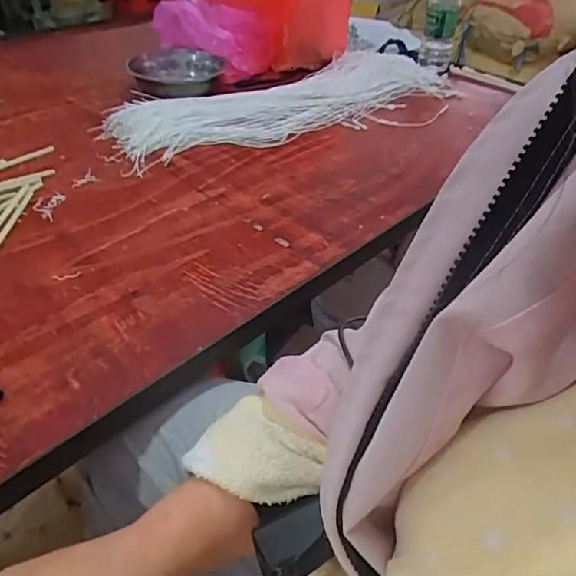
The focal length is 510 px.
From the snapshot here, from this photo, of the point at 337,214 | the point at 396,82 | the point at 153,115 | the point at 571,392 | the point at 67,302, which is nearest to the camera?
the point at 571,392

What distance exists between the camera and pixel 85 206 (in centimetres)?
57.5

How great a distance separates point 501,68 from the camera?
2.157m

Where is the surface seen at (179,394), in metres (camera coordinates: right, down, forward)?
(-0.087, 0.086, 0.412)

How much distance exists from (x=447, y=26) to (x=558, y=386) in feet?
3.184

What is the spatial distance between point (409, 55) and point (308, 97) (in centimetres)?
34.7

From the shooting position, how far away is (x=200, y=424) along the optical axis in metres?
0.414

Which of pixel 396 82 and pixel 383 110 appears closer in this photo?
pixel 383 110

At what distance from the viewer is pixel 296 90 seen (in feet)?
2.726

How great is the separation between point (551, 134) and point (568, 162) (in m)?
0.012

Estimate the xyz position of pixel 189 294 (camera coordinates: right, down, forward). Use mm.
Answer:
(-91, 6, 468)

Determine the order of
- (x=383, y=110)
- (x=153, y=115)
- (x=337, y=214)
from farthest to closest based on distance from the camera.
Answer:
(x=383, y=110) → (x=153, y=115) → (x=337, y=214)

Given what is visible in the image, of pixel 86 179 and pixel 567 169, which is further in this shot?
pixel 86 179

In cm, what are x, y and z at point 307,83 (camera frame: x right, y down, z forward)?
(3.3, -34.8, 85.5)

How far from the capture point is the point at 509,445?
0.187 meters

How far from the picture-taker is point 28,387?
1.262ft

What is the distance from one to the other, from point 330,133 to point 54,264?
0.438m

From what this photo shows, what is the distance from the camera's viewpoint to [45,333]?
0.430 m

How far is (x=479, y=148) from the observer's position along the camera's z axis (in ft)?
0.652

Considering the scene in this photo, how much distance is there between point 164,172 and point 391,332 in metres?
0.497

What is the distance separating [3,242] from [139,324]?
7.53 inches

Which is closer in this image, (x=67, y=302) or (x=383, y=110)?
(x=67, y=302)

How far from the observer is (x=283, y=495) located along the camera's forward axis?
30.2 centimetres
